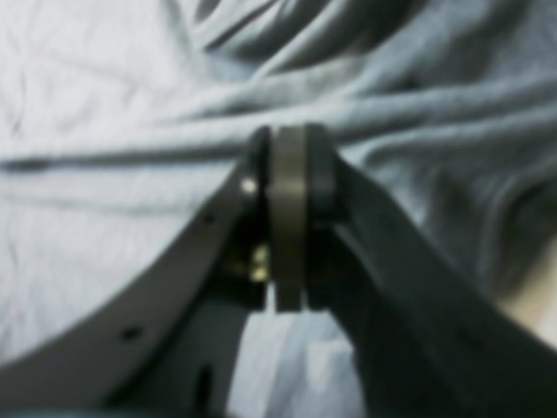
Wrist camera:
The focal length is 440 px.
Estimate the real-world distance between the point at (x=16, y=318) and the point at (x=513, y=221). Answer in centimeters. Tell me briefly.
As the crow flies, the point at (x=16, y=318) to the point at (x=513, y=221) is 35.6 cm.
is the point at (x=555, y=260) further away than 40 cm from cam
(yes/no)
No
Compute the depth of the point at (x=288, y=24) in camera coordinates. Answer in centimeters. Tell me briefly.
Measured from the camera, the point at (x=288, y=24) is 18.4 cm away.
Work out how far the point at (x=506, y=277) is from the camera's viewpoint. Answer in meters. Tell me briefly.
Relative to the camera, the point at (x=506, y=277) sits at a depth of 0.159 m.
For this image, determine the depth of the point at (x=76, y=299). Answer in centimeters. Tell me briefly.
Relative to the camera, the point at (x=76, y=299) sits at a depth of 30.8 cm.
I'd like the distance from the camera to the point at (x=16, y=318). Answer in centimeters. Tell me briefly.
Measured from the camera, the point at (x=16, y=318) is 35.1 cm away.
